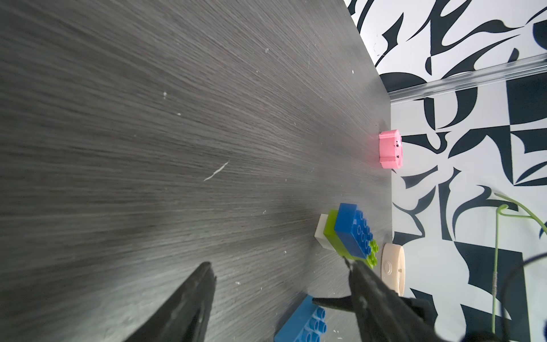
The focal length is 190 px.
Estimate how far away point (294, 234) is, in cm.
21.0
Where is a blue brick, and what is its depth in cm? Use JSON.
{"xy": [352, 229], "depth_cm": 19.5}
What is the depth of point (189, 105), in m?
0.126
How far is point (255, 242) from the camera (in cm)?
16.6
